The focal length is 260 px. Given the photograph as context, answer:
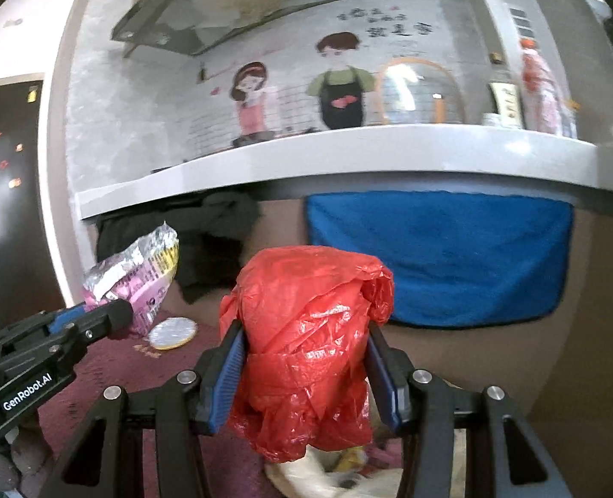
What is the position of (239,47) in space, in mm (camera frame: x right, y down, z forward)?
(-294, -906, 890)

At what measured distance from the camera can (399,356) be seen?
3.45 inches

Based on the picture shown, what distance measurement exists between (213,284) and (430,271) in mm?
346

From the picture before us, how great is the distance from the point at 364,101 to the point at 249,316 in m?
0.891

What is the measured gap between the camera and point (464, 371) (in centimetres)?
31.3

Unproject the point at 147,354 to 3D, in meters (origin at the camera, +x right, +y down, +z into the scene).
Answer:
(-0.316, 0.206, 0.421)

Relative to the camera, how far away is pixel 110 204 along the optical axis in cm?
56.6

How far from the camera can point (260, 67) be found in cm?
88.8

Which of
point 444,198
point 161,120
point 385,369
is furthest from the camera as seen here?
point 161,120

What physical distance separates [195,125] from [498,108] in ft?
4.044

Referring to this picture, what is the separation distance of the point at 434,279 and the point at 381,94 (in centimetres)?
70.2

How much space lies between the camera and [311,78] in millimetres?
824

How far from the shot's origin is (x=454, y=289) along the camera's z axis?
0.284 meters

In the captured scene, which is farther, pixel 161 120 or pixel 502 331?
pixel 161 120

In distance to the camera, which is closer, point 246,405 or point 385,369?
point 385,369

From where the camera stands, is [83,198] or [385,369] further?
[83,198]

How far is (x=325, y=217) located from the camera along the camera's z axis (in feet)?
1.109

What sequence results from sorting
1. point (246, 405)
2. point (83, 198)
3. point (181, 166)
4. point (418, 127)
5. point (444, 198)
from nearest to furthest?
point (246, 405) < point (418, 127) < point (444, 198) < point (181, 166) < point (83, 198)

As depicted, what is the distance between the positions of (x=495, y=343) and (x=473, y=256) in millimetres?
144

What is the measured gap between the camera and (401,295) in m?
0.314

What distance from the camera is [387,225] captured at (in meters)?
0.305

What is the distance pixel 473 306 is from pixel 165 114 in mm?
1399

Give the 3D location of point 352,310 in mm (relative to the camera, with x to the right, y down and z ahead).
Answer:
(18, 24, 99)
